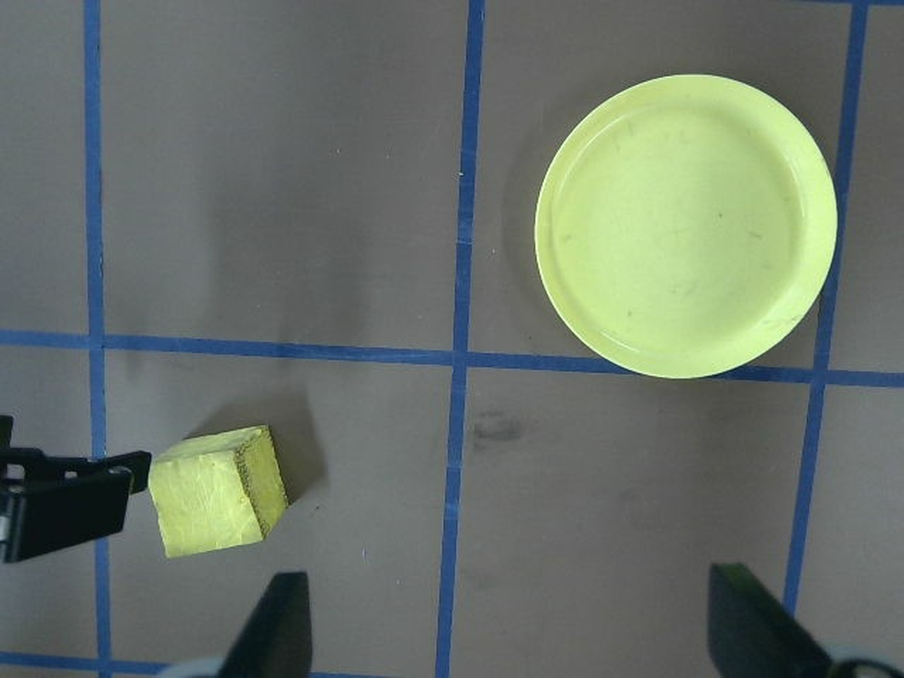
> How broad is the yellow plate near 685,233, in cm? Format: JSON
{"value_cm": 18.5}
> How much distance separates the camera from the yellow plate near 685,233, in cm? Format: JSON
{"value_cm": 41.8}
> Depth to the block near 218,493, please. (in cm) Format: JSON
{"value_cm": 38.8}
